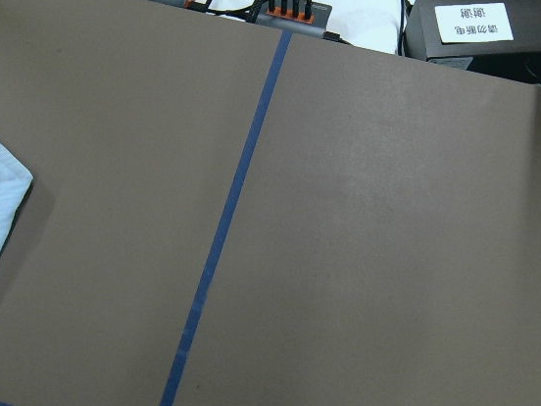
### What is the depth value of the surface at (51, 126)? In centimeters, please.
44.1 cm

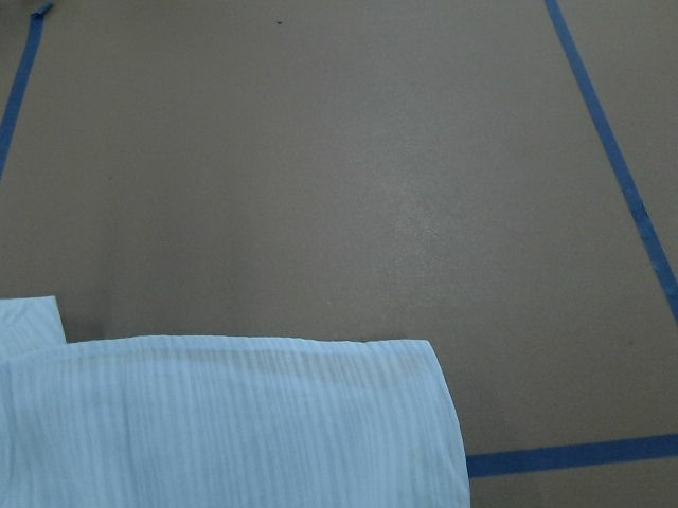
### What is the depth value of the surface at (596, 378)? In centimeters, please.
25.3 cm

